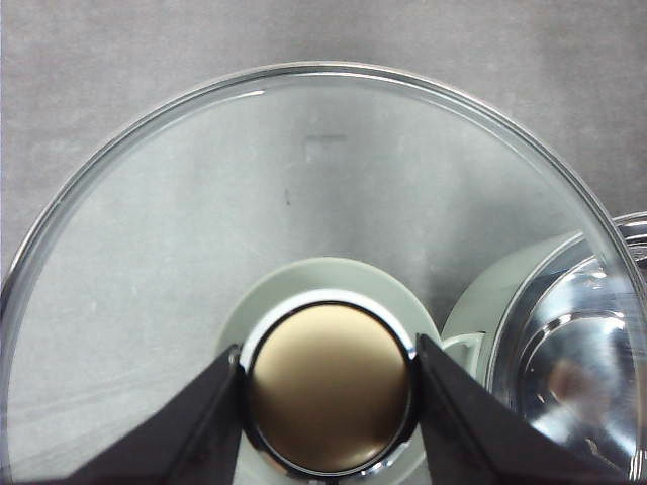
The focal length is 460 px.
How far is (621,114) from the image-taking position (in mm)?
442

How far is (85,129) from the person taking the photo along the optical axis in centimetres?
43.8

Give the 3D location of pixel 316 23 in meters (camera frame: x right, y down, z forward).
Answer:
(-0.020, -0.220, 0.466)

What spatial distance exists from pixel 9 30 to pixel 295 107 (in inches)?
11.91

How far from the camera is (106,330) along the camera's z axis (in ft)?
1.301

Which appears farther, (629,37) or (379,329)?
(629,37)

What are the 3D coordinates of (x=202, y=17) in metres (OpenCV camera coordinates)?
(-0.135, -0.226, 0.466)

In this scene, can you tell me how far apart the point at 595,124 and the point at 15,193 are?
1.791 feet

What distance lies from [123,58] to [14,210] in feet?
0.583

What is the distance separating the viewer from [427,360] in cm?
9.7

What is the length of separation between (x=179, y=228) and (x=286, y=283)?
334 millimetres

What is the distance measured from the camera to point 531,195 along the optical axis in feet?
1.398

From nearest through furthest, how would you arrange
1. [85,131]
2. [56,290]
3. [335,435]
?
1. [335,435]
2. [56,290]
3. [85,131]

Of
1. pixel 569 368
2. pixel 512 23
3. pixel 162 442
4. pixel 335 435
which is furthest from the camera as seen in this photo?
pixel 512 23

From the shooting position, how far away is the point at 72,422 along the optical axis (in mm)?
379

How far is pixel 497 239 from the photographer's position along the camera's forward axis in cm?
41.7

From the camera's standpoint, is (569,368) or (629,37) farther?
(629,37)

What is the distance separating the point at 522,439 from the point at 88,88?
0.496 m

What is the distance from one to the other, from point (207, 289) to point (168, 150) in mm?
139

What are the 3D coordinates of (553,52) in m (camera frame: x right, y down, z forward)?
(0.215, -0.188, 0.458)

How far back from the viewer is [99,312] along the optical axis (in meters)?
0.400

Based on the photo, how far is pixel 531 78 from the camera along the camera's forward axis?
1.480ft
